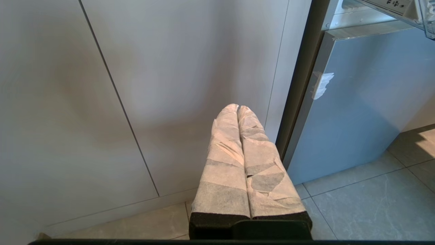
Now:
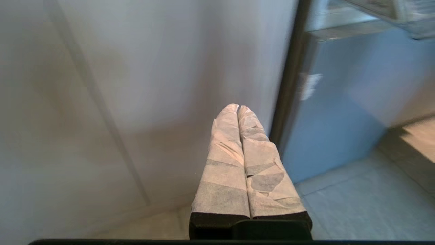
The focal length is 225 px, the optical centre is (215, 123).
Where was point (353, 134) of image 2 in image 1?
[365, 136]
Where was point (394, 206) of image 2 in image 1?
[404, 211]
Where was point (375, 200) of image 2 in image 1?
[385, 205]
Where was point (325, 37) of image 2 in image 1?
[342, 36]
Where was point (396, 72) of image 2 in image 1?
[412, 74]
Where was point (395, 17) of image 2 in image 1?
[413, 17]
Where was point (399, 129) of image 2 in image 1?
[415, 135]
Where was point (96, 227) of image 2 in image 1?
[107, 216]
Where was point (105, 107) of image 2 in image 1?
[121, 99]
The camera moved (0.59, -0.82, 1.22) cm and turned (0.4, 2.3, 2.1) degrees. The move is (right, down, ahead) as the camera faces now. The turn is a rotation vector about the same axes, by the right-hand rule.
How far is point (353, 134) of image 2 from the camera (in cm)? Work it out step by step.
In image 1: (365, 136)
Lens distortion: small
Without the rotation = (365, 136) rotated by (-0.4, -2.3, -2.1) degrees = (353, 132)
Parallax in y = 132 - 134 = -2 px, too small to triangulate
Estimated depth ~ 99.7 cm
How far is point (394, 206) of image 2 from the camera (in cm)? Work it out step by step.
In image 1: (404, 211)
Lens distortion: small
Without the rotation = (404, 211) rotated by (-0.4, -2.3, -2.1) degrees = (393, 203)
Parallax in y = 203 - 206 = -3 px, too small to triangulate
Estimated depth ~ 106.9 cm
